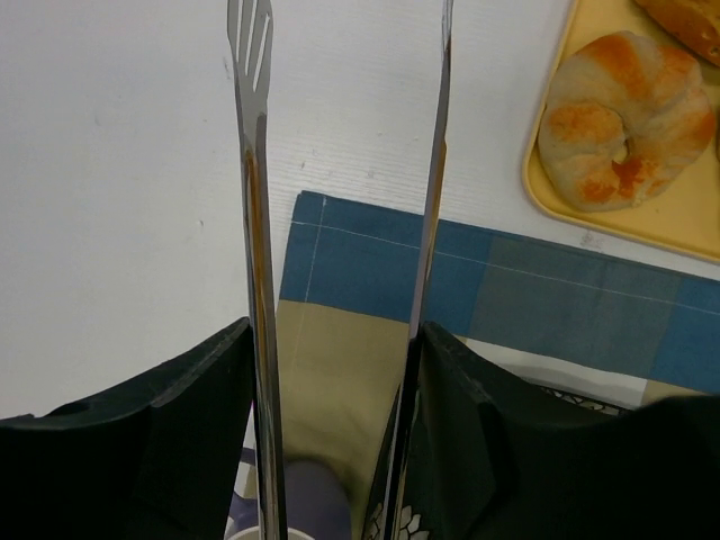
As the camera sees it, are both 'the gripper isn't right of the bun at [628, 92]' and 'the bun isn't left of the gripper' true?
Yes.
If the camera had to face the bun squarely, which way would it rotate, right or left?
Right.
